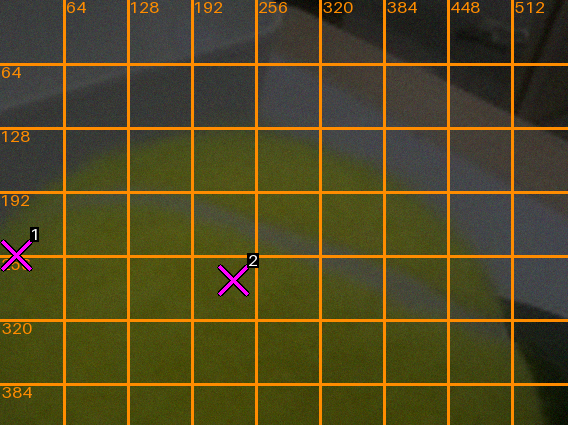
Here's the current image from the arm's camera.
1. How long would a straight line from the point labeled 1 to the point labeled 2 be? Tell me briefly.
Approximately 2 cm.
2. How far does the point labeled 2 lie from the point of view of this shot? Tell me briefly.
About 6 cm.
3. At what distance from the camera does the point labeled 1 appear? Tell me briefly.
Its depth is about 7 cm.
